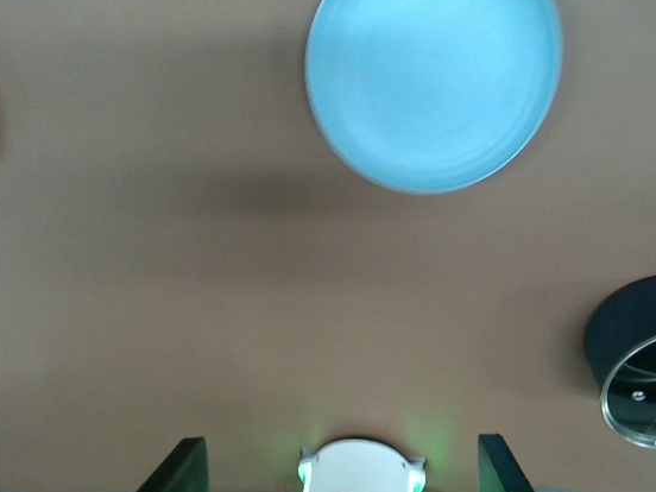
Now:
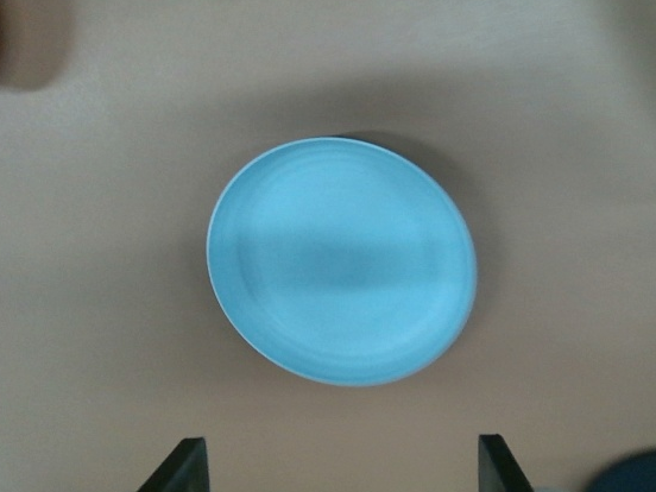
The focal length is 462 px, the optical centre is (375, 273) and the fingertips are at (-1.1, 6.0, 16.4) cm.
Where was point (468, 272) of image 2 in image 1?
[549, 86]
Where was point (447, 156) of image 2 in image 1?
out of view
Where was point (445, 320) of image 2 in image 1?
[512, 134]
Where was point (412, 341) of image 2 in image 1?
[480, 155]
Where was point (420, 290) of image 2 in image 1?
[497, 104]
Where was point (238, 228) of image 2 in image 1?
[339, 21]
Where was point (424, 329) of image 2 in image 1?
[493, 144]
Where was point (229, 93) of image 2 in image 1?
out of view
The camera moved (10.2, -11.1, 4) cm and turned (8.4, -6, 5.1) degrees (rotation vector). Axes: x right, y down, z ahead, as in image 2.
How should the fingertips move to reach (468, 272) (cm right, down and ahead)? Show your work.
In image 1: (549, 86)
Lens distortion: small
Corrected for the turn = (549, 86) rotated by (-8.4, 6, -5.1) degrees = (582, 138)
Disparity in y = 138 - 272 = -134 px
Pixels from centre = 138 - 273 = -135 px
Depth = (focal length * move down - pixels from centre * move ahead) / disparity = (462 * (-11.1) - (-135) * 4) / (-134) = (-5128.2 - (-540)) / (-134) = -4588.2 / (-134) = 34.2 cm
Right of the camera = (x - centre x) * depth / focal length = (468 - 375) * 34.2 / 462 = 6.9 cm
Down from the camera = (y - centre y) * depth / focal length = (272 - 273) * 34.2 / 462 = -0.1 cm
Offset = (right, down, depth) - fingertips = (6.9, -0.1, 34.2) - (-1.1, 6.0, 16.4) = (8.0, -6.1, 17.8) cm
Between the fingers? no
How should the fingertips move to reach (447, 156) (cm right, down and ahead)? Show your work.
In image 1: out of view, so can't triangulate
Depth by eye ≈ 32.1 cm
Right of the camera = (x - centre x) * depth / focal length = (447 - 375) * 32.1 / 462 = 5.0 cm
Down from the camera = (y - centre y) * depth / focal length = (156 - 273) * 32.1 / 462 = -8.1 cm
Offset = (right, down, depth) - fingertips = (5.0, -8.1, 32.1) - (-1.1, 6.0, 16.4) = (6.1, -14.1, 15.7) cm
Between the fingers? no
